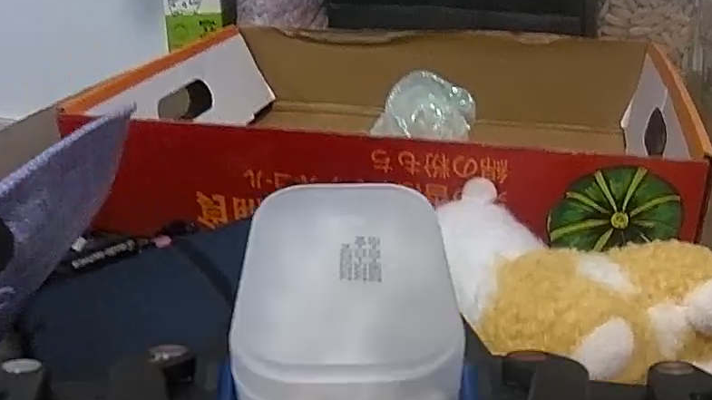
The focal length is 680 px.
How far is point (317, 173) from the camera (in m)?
0.302
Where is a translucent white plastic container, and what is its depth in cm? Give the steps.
Pixel: (345, 326)
Opposite edges: (229, 346), (463, 346)
Size in pixels = 463 - 229 = 234 px
Physical size ~ 3.6 cm
Depth = focal length * physical size / size in pixels = 680 * 3.6 / 234 = 10.5 cm
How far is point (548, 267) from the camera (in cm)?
21.0
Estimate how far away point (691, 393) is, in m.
0.080
